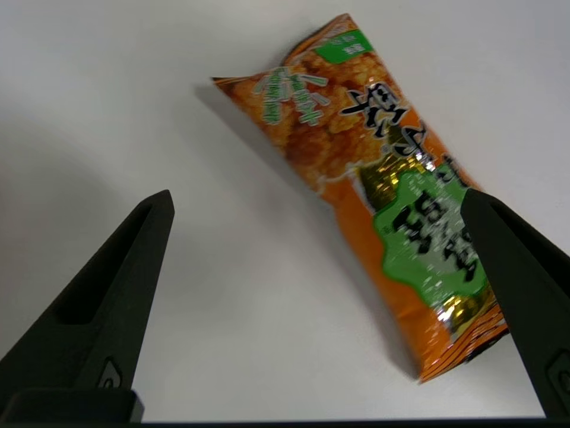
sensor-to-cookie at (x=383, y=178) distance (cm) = 19.7
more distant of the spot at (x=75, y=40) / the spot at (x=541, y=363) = spot at (x=75, y=40)
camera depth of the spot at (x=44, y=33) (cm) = 25.3
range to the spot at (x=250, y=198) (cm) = 23.9
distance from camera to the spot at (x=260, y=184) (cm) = 24.2
